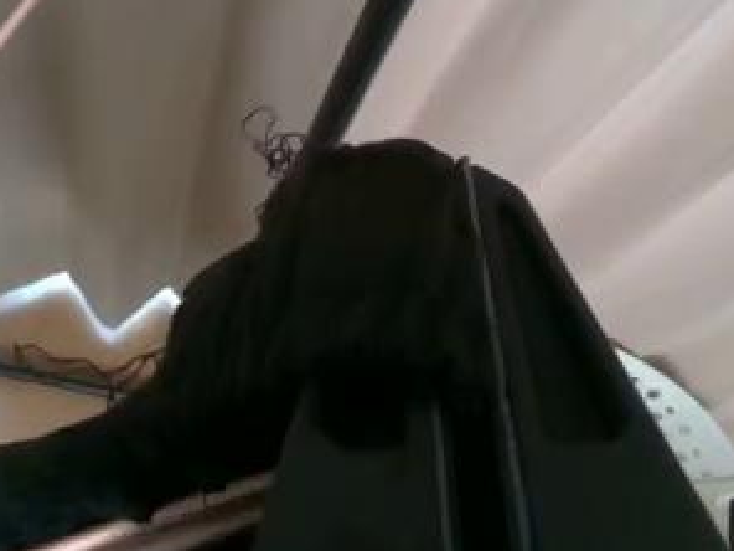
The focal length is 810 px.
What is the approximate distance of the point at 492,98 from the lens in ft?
2.305

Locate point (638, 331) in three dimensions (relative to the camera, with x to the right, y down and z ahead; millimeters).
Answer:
(382, 77, 1122)

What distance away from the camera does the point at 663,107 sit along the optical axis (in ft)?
2.180

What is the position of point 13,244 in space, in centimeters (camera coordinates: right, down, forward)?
(-47.8, -4.3, 107.3)

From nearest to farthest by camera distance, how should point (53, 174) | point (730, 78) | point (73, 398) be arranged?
point (730, 78) → point (53, 174) → point (73, 398)

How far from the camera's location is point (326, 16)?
0.619 meters

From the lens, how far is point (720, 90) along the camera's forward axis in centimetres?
63.5

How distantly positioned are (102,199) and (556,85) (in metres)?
0.569

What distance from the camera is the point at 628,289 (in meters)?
1.000

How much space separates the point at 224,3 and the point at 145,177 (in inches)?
11.13

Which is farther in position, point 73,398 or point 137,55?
point 73,398

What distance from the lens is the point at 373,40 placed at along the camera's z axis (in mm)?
370

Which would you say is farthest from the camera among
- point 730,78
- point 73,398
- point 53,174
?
point 73,398

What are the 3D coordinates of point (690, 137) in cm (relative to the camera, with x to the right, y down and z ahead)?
(28.9, -12.4, 69.8)

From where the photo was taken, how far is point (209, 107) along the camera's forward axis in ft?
2.661

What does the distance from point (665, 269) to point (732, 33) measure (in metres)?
0.419

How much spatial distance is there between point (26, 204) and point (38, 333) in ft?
0.975

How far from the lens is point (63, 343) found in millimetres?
1224

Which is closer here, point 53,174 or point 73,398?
point 53,174

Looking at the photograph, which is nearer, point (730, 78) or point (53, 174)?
point (730, 78)

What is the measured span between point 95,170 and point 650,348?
32.03 inches

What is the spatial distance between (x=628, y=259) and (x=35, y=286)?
87.6cm

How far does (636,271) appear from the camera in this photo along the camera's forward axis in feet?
3.125
